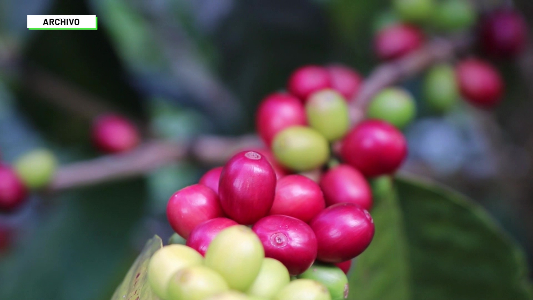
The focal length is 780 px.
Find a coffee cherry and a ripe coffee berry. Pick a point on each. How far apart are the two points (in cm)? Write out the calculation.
Coffee cherry: at (247, 187), depth ≈ 16.0 cm
Ripe coffee berry: at (374, 148), depth ≈ 19.8 cm
Gap in the image plane ≈ 3.2 cm
Depth gap = 19.8 - 16.0 = 3.8 cm
Straight-line distance = √(gap in the image plane² + depth gap²) = √(3.2² + 3.8²) = 5.0 cm
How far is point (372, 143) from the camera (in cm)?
19.8
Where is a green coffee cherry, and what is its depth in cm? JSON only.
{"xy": [236, 256], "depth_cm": 14.3}
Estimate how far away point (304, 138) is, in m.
0.20
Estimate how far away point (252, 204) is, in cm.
16.3
